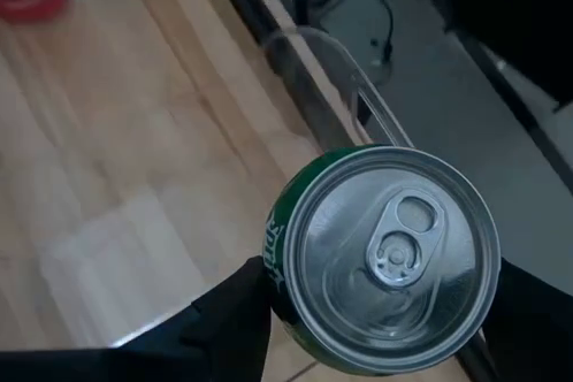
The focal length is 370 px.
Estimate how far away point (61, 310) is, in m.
0.25
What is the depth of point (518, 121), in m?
1.41
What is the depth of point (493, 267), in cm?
8.9
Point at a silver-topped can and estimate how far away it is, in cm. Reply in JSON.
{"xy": [381, 251], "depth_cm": 8.7}
